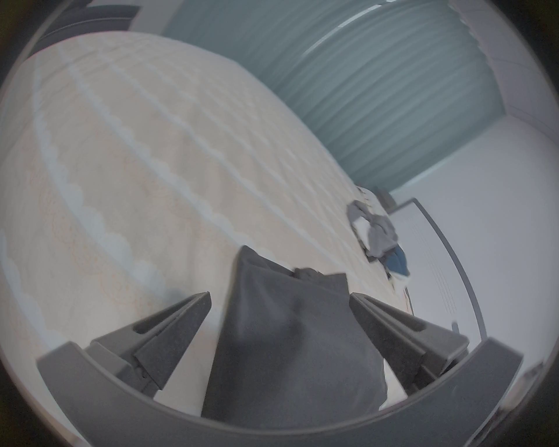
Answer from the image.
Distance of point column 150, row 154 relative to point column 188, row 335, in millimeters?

156

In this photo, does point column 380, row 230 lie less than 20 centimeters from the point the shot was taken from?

No.

